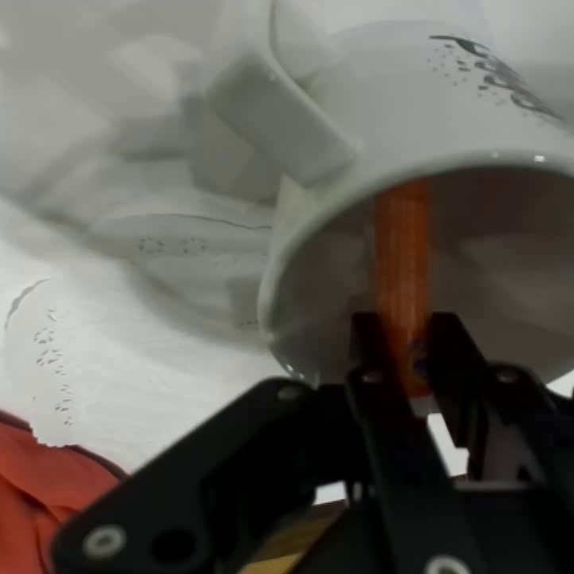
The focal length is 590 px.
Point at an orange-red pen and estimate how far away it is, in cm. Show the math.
Location: (402, 247)
Edge pixels: (375, 289), (430, 289)
Size in pixels = 430 - 375 = 55 px
True size ≈ 1.5 cm
Depth = focal length * true size / size in pixels = 590 * 1.5 / 55 = 16.1 cm
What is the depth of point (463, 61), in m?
0.144
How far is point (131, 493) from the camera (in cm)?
9.2
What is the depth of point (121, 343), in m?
0.286
